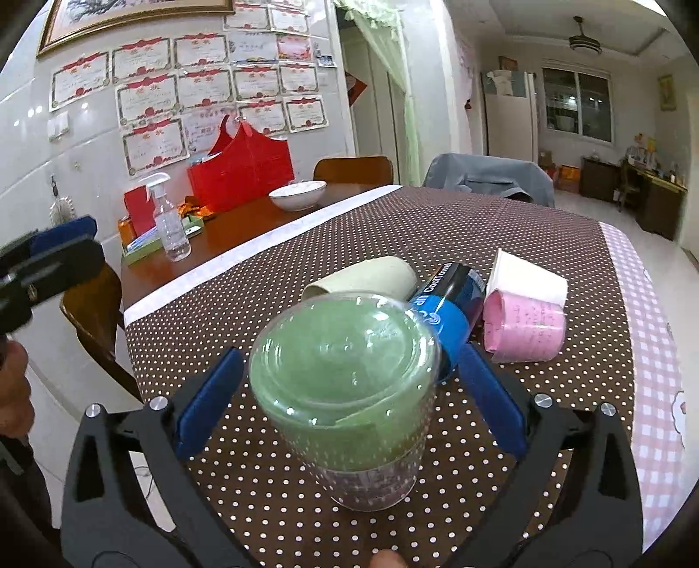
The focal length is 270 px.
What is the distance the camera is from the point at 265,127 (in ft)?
3.71

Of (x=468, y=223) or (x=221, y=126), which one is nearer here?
(x=468, y=223)

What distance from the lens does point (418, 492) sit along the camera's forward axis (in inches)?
5.00

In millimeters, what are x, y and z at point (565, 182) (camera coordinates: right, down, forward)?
(3434, -1397, 3105)

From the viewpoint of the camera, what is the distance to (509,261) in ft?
0.77

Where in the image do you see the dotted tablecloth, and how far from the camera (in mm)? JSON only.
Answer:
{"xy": [503, 219], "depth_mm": 503}

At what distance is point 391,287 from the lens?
0.793 feet

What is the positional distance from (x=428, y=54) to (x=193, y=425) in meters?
2.64

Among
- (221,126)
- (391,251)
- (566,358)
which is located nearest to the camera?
(566,358)

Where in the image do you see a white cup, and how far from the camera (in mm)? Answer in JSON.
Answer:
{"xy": [524, 275], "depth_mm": 220}

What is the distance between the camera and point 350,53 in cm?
188.9

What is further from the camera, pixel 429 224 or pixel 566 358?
pixel 429 224

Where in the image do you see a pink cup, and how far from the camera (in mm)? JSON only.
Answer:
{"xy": [524, 328], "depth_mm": 178}

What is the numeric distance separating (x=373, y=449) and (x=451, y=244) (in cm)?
40.4

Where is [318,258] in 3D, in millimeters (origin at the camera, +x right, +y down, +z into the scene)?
(-53, -21, 442)

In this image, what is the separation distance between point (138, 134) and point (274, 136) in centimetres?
67.0

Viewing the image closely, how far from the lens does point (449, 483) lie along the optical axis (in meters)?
0.13

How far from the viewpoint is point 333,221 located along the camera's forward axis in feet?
1.96

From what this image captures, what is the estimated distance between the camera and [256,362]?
3.33 inches

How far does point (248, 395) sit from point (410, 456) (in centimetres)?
17.6
